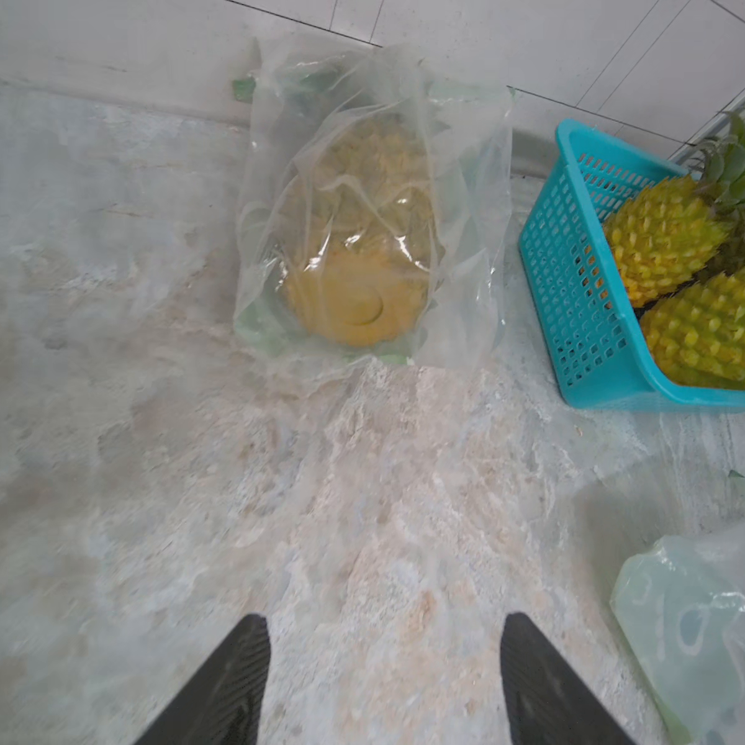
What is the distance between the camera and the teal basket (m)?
0.37
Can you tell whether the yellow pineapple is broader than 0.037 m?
yes
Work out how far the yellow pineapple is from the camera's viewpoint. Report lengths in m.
0.22
